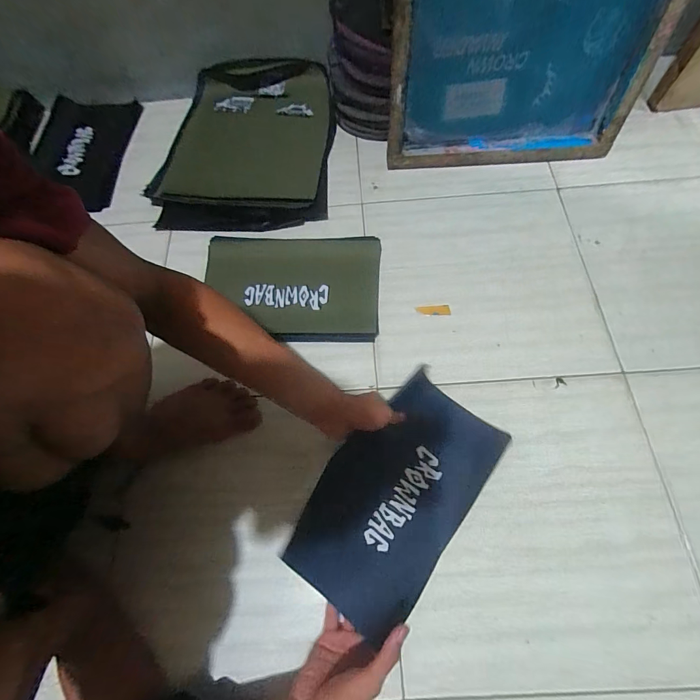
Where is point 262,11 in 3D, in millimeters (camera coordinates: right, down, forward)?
(-182, -706, 770)

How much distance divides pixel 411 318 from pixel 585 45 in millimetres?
564

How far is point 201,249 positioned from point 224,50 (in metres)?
0.474

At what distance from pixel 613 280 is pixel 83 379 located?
2.599ft

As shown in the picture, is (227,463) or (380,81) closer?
(227,463)

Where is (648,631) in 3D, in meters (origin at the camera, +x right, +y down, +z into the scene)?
(0.378, 0.357, 0.469)

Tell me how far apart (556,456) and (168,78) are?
3.786 ft

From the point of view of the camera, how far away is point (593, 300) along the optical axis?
0.651 meters

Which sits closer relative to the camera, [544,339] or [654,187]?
[544,339]

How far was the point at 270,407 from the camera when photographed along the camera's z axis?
0.611 metres

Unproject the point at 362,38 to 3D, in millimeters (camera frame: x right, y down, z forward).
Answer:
(22, -556, 660)

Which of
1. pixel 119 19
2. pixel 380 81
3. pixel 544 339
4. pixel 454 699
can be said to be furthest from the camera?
pixel 119 19

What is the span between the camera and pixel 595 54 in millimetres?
660

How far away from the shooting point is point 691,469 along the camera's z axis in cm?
53.6

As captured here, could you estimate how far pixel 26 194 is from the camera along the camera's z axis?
0.211m

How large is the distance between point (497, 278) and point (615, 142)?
0.424m

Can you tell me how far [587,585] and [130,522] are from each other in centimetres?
63.6

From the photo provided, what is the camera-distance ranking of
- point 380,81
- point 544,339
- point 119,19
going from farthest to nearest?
point 119,19
point 380,81
point 544,339

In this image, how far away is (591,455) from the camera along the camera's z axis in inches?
21.70

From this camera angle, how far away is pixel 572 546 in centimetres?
50.7

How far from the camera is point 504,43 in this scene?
0.643 m

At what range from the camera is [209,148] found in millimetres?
842

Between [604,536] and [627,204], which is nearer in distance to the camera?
[604,536]
